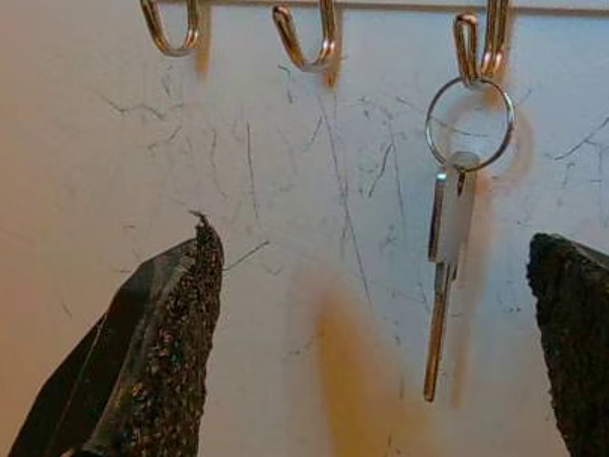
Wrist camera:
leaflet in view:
No
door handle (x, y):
No door handle visible
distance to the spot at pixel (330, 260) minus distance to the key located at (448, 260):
2.7cm
